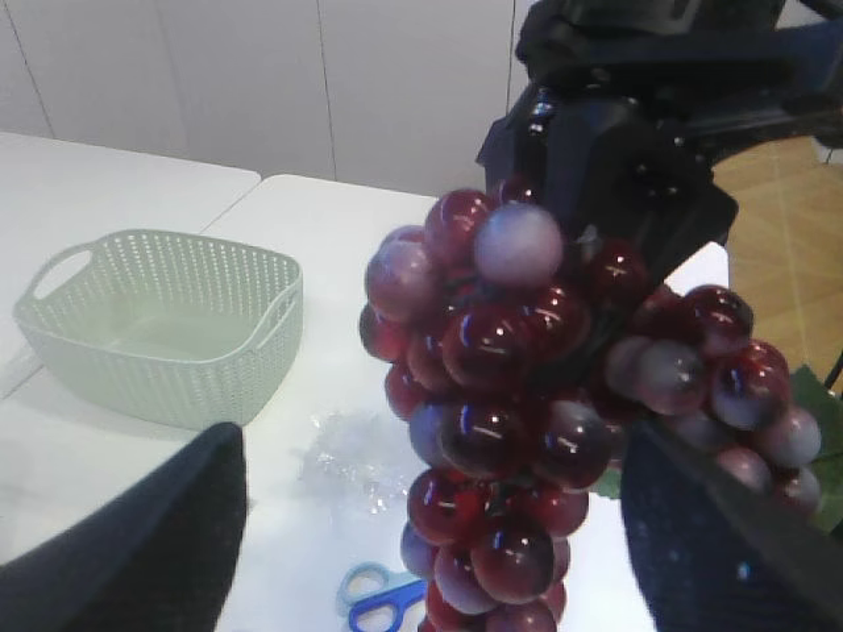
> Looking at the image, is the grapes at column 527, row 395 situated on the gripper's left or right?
right
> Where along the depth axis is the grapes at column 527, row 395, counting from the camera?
160 mm
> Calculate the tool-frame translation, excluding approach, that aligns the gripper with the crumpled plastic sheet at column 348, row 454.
62 mm left; 227 mm down
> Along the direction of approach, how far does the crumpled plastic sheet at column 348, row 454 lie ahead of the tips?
327 mm
